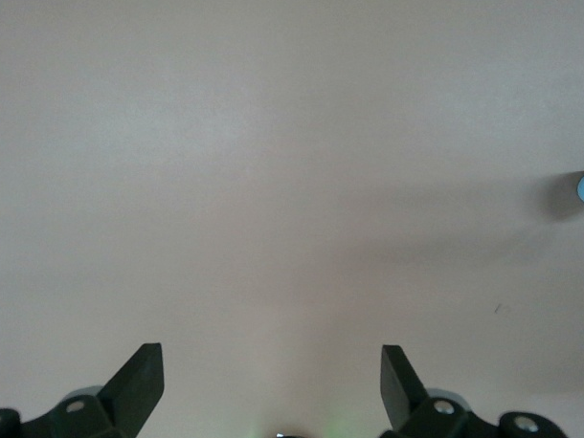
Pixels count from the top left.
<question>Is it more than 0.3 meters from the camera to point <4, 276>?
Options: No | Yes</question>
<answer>Yes</answer>
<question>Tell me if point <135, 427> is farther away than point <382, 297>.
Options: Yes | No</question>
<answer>No</answer>
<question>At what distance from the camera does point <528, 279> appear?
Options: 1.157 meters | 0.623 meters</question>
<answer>0.623 meters</answer>
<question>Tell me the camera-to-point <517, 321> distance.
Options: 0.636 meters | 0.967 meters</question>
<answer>0.636 meters</answer>
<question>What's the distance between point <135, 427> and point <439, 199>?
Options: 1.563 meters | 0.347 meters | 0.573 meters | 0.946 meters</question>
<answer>0.573 meters</answer>
